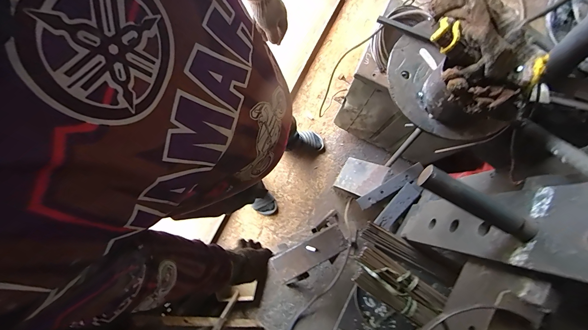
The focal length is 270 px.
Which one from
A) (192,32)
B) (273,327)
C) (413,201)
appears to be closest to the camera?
(192,32)

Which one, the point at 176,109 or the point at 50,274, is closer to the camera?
the point at 50,274

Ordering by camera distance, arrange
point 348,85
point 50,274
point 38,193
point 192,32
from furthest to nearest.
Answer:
point 348,85 > point 192,32 > point 50,274 > point 38,193

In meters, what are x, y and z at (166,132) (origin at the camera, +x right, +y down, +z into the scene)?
(-0.104, -0.026, 0.217)

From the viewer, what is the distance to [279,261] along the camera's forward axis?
3.191 feet

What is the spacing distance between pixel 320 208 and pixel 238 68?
1060mm

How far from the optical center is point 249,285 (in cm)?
124.7

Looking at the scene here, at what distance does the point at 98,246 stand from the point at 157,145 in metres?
0.088

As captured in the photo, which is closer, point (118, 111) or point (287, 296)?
point (118, 111)

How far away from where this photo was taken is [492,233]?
16.90 inches

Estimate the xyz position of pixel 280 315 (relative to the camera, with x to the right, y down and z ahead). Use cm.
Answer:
(-6.0, 66.4, 117.2)

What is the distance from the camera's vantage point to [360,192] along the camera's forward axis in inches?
43.20

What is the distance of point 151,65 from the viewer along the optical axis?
0.632 ft

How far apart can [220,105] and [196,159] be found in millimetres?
59

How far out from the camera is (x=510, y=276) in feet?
1.283

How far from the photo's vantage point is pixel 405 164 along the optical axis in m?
1.296

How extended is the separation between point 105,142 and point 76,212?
48 mm

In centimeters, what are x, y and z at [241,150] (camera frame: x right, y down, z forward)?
(-6.0, -1.7, 30.6)

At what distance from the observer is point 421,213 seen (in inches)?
31.61

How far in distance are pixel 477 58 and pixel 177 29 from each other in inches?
15.89

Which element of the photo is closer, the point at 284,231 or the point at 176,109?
the point at 176,109

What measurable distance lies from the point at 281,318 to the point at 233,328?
254mm

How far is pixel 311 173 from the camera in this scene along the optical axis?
131.8cm
